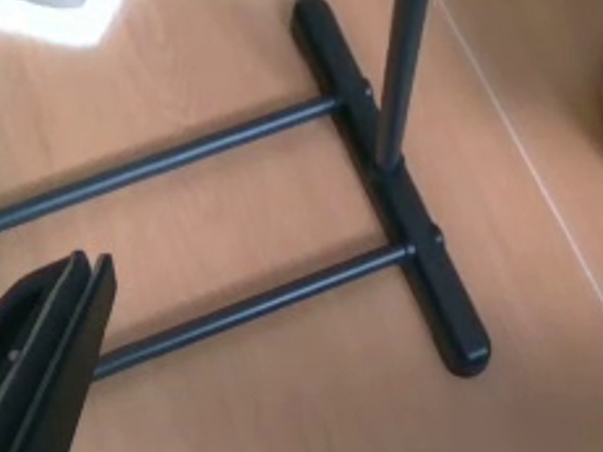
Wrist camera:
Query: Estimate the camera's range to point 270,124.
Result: about 81 centimetres
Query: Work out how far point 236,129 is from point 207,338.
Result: about 20 centimetres
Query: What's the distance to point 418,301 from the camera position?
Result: about 76 centimetres
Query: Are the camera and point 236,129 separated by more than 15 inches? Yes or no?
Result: yes
